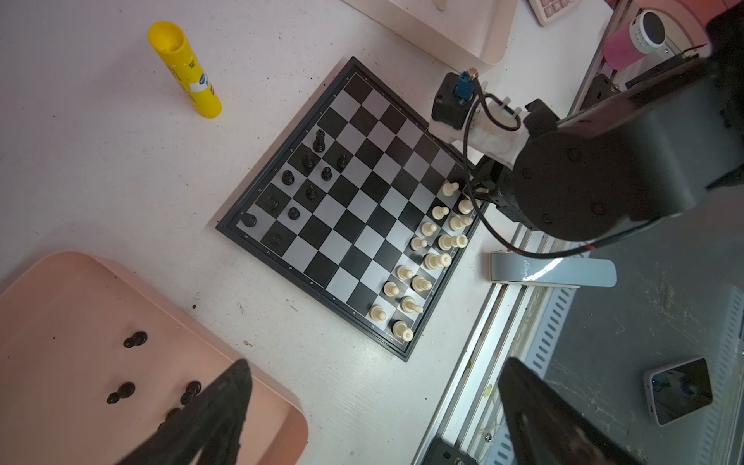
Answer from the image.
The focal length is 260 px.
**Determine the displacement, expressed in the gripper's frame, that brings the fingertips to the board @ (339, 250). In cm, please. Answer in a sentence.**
Move the gripper 3.6 cm left, 6.4 cm down and 19.1 cm forward.

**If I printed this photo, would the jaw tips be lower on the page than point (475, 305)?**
Yes.

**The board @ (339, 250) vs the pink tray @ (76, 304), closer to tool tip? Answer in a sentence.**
My pick is the board.

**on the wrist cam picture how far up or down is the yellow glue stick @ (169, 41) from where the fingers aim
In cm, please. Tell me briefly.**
Roughly 12.0 cm up.

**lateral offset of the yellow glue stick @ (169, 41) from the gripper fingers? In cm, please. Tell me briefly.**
Should be 15.9 cm left.

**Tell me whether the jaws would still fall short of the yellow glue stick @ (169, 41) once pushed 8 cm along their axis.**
yes

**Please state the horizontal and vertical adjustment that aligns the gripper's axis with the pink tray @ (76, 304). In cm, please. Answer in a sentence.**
Go 27.6 cm left and 8.0 cm down.

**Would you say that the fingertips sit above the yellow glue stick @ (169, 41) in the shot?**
No.

